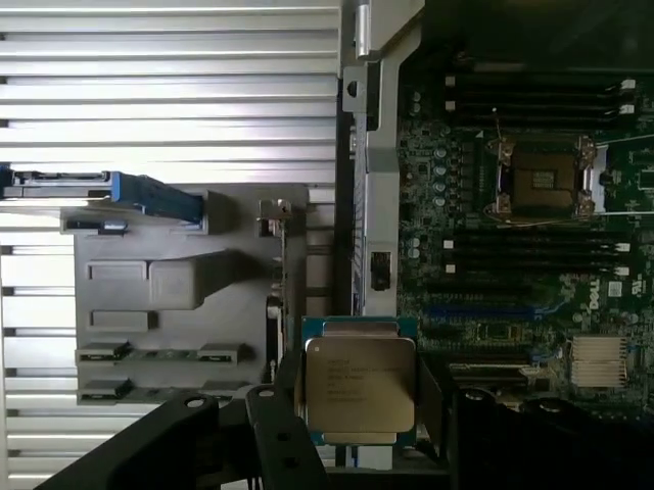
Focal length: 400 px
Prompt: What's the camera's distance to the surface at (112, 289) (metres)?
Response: It's about 0.370 metres away.

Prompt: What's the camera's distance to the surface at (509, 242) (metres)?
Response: It's about 0.353 metres away.

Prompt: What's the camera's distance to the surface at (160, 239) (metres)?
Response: It's about 0.370 metres away.

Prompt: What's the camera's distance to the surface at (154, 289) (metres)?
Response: It's about 0.235 metres away.

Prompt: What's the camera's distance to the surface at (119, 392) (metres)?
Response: It's about 0.359 metres away.

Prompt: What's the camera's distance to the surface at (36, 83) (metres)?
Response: It's about 0.375 metres away.

